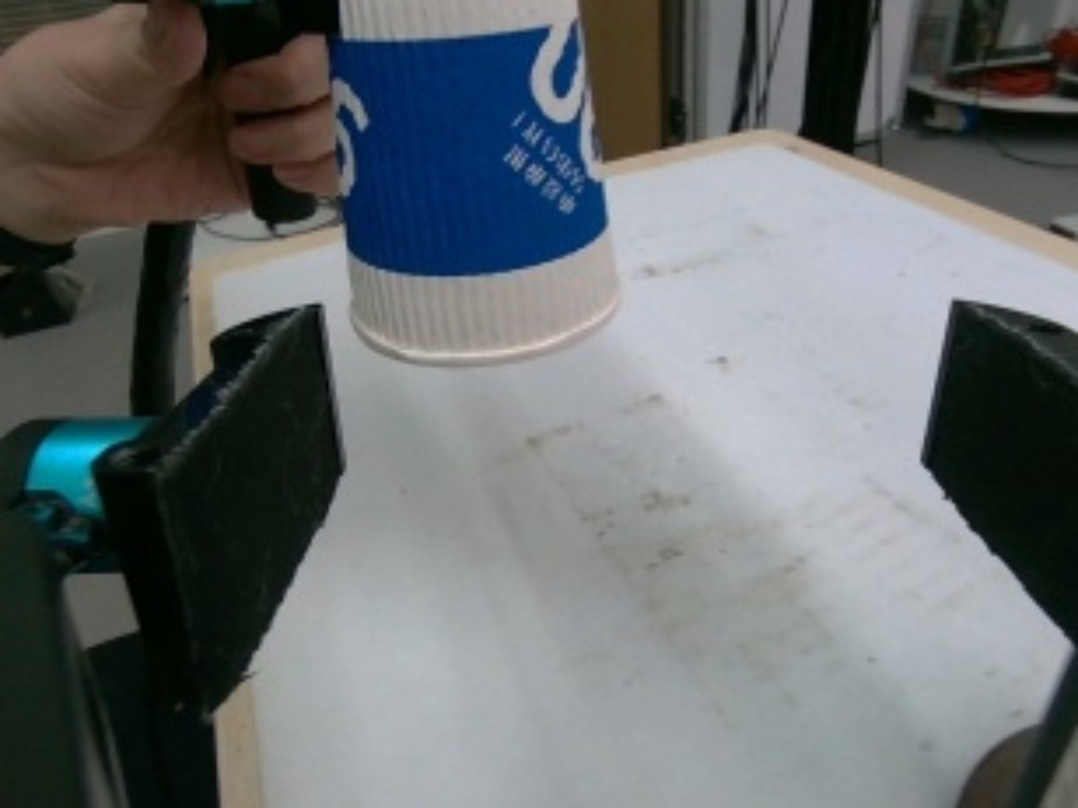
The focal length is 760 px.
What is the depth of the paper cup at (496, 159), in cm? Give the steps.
Real size ≈ 6.0 cm
Endpoints: (343, 172), (595, 152)
Size in the image = √((595 - 343)² + (172 - 152)²) = 253 px
Distance = focal length × real size / size in the image = 760 × 6.0 / 253 = 18.0 cm
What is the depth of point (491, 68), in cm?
16.4
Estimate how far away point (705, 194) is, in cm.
63.2
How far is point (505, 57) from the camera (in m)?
0.164
